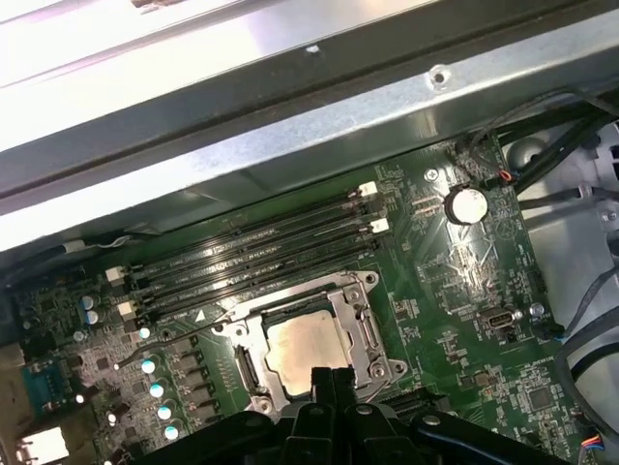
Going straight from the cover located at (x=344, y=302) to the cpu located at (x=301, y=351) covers 3.7 centimeters.
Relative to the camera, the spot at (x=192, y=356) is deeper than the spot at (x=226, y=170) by 14.5 centimeters.
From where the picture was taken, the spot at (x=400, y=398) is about 22.4 centimeters away.
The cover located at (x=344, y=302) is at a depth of 21.9 centimeters.
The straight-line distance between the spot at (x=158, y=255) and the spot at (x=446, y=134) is 17.7 centimeters.
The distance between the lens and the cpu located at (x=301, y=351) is 21.9 centimeters.
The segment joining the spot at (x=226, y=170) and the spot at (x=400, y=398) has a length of 19.6 centimeters.
